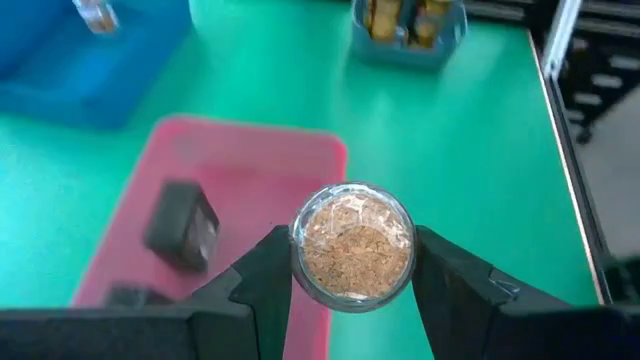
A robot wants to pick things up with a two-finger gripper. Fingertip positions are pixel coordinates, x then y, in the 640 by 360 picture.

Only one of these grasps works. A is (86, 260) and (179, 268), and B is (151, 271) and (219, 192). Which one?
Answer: B

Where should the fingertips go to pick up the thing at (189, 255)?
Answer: [[143, 217], [218, 235]]

